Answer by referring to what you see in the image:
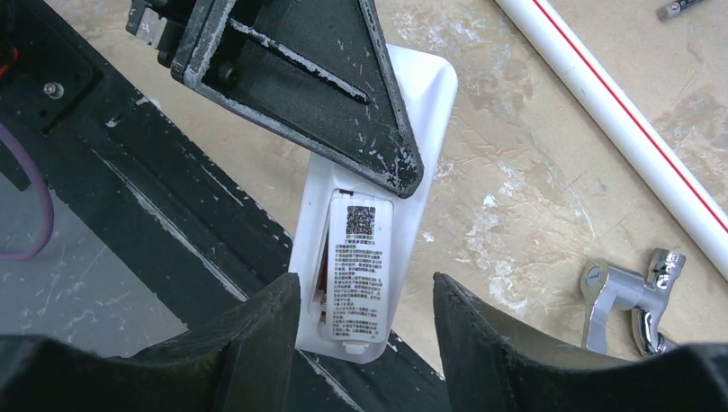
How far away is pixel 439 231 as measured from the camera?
29.9 centimetres

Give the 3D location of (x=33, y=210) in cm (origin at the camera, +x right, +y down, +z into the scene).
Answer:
(-27.0, 0.4, 32.1)

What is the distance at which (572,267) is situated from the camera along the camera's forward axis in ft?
0.953

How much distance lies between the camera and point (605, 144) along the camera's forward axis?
29.2 cm

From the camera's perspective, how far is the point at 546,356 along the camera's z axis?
0.069m

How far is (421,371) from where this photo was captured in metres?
0.296

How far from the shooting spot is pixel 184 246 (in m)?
0.311

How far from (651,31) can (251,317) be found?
35.6 cm

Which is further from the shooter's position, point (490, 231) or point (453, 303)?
point (490, 231)

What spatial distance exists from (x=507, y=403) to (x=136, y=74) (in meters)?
0.359

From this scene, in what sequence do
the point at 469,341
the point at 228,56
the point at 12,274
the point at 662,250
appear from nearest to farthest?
the point at 469,341
the point at 228,56
the point at 662,250
the point at 12,274

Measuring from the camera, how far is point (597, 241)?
0.950 feet

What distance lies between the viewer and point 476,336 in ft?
0.292

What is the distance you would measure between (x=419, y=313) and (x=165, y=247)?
208 mm

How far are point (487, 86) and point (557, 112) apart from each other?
57 millimetres

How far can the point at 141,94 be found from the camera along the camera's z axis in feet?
1.055

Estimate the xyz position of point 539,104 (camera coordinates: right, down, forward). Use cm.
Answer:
(13.5, -7.7, 29.7)

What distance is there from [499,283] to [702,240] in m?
0.143

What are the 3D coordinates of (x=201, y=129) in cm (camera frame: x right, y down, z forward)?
(-13.0, -6.1, 31.6)

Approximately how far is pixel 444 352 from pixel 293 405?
0.720ft

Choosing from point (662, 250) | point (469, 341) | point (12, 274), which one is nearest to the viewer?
point (469, 341)

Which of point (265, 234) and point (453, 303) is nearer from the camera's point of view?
point (453, 303)
